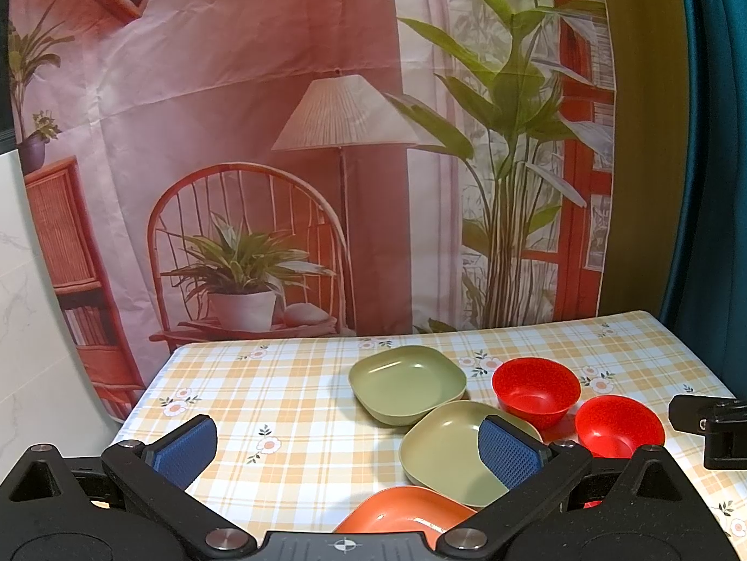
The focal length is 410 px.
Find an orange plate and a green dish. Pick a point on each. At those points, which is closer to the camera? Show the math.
Orange plate: pixel (403, 508), depth ≈ 38.5 cm
Green dish: pixel (400, 383), depth ≈ 58.9 cm
Compare the depths: 38.5 < 58.9
Closer: orange plate
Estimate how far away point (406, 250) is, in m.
0.737
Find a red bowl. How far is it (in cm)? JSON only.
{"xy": [533, 388], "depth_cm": 51.8}
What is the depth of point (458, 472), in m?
0.430
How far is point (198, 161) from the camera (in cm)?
67.6
